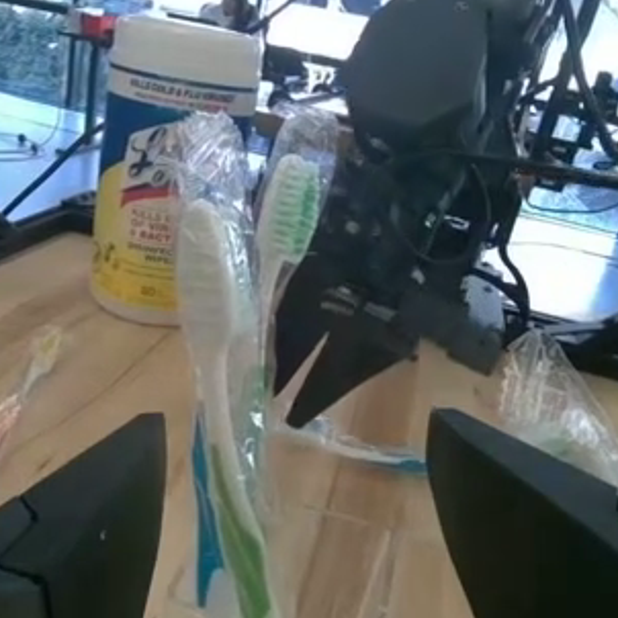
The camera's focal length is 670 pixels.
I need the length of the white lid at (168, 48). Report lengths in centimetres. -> 9.7 cm.
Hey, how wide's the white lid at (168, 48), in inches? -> 1.4 in.
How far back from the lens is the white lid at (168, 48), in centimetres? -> 42.9 cm.
